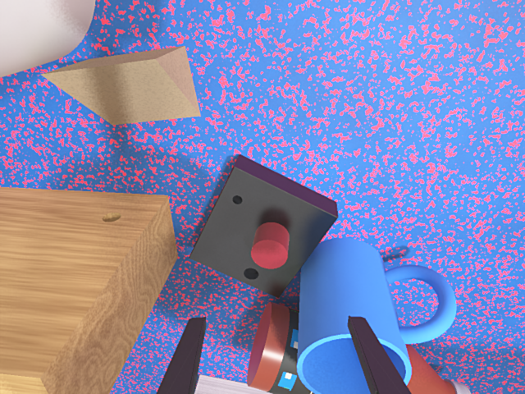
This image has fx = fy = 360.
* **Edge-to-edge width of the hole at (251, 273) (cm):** 1.2
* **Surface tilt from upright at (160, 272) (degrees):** 0
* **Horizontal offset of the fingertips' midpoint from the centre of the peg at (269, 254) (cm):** 2.7
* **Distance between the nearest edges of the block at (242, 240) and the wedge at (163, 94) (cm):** 3.6
